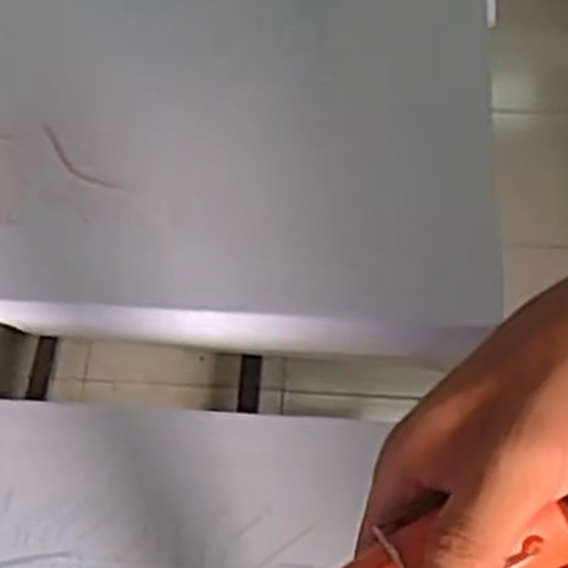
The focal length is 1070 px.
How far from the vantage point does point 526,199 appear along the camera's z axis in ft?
7.106

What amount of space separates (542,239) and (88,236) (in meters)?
1.644

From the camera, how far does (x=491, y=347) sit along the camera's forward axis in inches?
13.41

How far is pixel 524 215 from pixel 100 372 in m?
1.425

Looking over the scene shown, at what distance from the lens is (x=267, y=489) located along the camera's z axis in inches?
23.00

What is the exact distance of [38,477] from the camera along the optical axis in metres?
0.585

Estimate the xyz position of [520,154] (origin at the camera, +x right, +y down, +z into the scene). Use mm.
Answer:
(462, -251, 2143)

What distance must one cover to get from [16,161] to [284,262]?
0.196 meters

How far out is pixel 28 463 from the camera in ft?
1.934

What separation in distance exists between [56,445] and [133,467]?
0.047 meters

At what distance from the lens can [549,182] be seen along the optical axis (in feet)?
7.111

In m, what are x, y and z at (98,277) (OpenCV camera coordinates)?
(-0.115, -0.004, 0.660)

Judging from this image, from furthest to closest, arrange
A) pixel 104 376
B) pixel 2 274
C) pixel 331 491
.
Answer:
pixel 104 376 → pixel 2 274 → pixel 331 491

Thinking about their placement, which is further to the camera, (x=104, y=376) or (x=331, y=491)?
(x=104, y=376)

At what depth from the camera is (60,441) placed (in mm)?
597

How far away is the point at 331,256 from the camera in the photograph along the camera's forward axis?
0.745 meters

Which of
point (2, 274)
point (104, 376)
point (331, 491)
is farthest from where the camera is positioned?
point (104, 376)

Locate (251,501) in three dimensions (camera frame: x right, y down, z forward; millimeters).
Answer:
(-18, 120, 580)

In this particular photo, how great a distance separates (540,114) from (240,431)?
1.663m

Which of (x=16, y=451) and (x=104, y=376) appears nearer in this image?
(x=16, y=451)

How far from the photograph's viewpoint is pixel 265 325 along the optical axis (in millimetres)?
660

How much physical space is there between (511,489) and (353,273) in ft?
1.440
